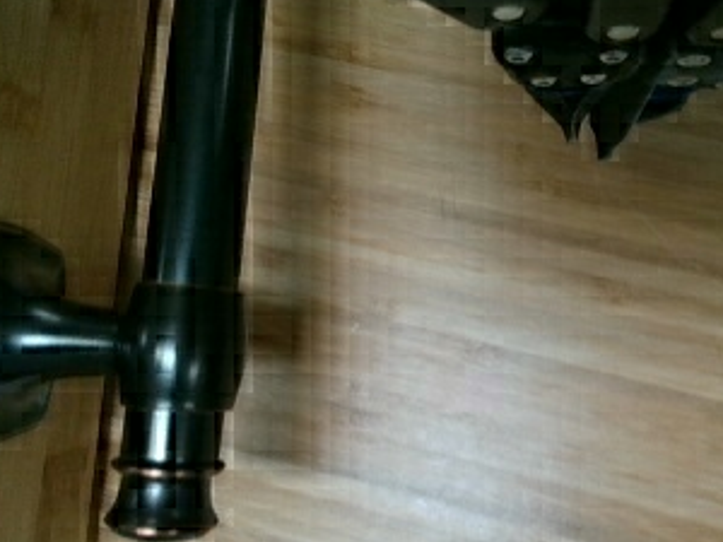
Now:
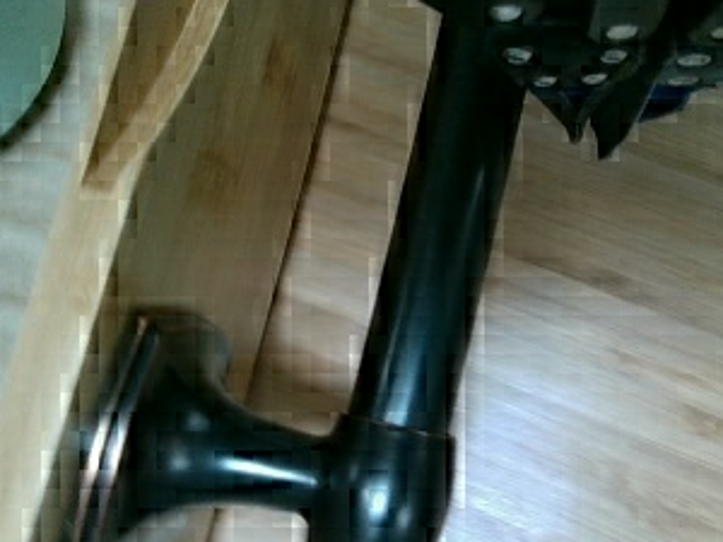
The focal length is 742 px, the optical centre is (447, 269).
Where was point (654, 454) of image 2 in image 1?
hidden
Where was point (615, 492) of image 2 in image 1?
hidden
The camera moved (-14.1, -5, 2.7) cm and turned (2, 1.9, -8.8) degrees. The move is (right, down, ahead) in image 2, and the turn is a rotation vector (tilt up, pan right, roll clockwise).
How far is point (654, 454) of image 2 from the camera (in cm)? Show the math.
Match in image 1: hidden, so can't triangulate
Depth by eye ~ 21.5 cm
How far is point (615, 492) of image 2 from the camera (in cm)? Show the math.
Match in image 1: hidden, so can't triangulate
Depth by eye ~ 21.4 cm
